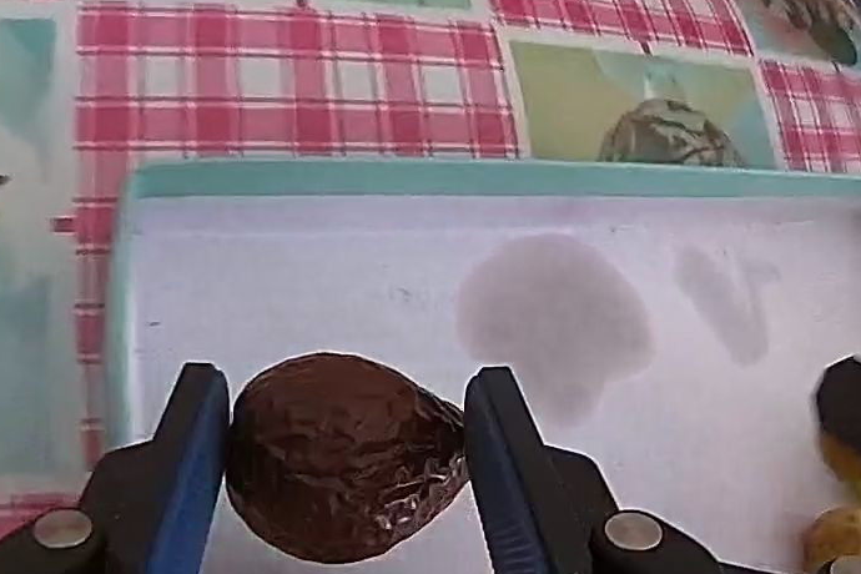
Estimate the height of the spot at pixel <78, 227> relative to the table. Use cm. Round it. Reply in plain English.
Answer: Measured up from the table, the spot at pixel <78, 227> is at 0 cm.
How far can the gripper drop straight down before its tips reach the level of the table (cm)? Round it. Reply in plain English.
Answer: To bring its tips level with the table, the hand must descend 4 cm.
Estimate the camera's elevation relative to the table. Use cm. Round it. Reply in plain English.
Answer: The camera is 16 cm above the table.
